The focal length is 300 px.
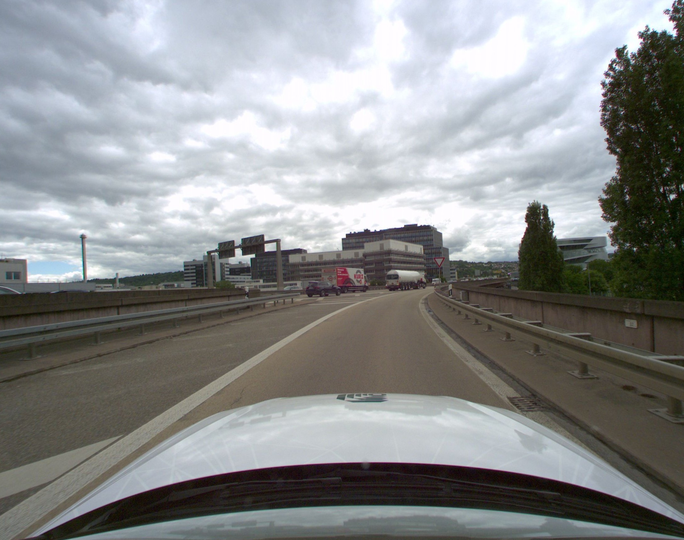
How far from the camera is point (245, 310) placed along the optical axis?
1571 cm

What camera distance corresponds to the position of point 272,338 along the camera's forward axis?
27.4ft

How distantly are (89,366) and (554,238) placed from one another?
196 ft

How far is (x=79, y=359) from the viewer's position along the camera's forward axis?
245 inches

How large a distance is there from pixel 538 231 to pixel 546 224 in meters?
1.75

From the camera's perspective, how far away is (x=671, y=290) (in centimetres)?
1345

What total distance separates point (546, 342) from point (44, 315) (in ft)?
34.3

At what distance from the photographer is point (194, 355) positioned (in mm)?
6626

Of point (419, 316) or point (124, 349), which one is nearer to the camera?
point (124, 349)

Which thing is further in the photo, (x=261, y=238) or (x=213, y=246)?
(x=213, y=246)

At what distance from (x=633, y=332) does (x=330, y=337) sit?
6211 millimetres

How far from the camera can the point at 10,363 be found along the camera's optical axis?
6.02 metres

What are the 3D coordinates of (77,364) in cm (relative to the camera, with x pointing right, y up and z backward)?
(-508, -181, -609)

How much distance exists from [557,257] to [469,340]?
52240mm

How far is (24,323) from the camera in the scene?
275 inches

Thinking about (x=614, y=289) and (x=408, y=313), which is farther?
(x=614, y=289)

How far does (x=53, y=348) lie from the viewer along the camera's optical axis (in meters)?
7.13

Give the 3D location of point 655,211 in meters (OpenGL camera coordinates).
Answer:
(15.92, 2.95, -14.66)

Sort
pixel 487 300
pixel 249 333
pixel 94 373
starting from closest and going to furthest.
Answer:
pixel 94 373
pixel 249 333
pixel 487 300

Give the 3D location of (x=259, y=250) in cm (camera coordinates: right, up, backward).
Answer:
(-1107, 255, -4179)

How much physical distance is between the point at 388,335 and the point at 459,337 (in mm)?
1871

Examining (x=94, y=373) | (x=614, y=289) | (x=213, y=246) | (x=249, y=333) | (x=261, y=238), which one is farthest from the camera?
(x=213, y=246)

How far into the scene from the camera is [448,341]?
7.47m
